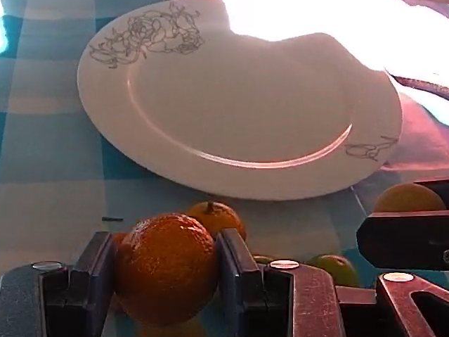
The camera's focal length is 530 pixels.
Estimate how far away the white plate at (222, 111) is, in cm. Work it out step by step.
Actual size ≈ 19.4 cm
Edge pixels: (83, 53), (388, 154)
Size in pixels = √((388 - 83)² + (154 - 53)²) = 321 px
Depth = focal length · actual size / size in pixels = 530 · 19.4 / 321 = 32.0 cm
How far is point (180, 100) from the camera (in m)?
0.32
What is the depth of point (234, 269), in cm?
11.2
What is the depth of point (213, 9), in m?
0.39
